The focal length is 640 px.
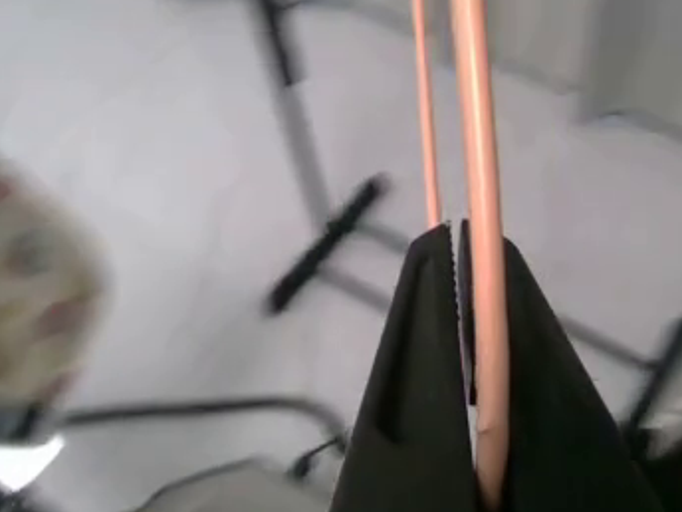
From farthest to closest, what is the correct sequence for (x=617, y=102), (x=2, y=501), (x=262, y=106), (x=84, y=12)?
(x=84, y=12) > (x=262, y=106) > (x=617, y=102) > (x=2, y=501)

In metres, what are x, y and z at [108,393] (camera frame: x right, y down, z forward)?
(-0.450, 0.269, 1.288)

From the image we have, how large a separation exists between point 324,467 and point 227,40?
1.23 m

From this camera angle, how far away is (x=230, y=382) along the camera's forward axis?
1.27 meters

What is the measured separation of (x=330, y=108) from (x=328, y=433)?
0.84 m

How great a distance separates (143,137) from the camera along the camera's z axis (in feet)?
5.48

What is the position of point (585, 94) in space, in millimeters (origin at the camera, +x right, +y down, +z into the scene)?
(566, -374, 1440)

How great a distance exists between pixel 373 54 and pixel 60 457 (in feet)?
3.95

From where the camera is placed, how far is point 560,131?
1496 mm

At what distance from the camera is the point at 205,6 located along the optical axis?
1.92 m

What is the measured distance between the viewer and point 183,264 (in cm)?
143.8

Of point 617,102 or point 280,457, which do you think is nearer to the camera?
point 280,457

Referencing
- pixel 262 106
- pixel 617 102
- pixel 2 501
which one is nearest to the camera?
pixel 2 501

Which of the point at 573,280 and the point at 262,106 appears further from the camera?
the point at 262,106

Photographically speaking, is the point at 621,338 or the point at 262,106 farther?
the point at 262,106

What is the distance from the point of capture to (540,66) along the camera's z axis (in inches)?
62.25

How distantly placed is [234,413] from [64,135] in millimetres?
923

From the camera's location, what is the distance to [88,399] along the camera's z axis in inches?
50.56

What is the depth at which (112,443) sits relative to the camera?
1228 millimetres

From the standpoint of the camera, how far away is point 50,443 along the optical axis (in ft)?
4.06

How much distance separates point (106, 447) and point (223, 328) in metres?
0.30

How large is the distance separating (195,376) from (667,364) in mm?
891

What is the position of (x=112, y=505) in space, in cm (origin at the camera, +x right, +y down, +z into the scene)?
(-39.8, 43.6, 115.3)
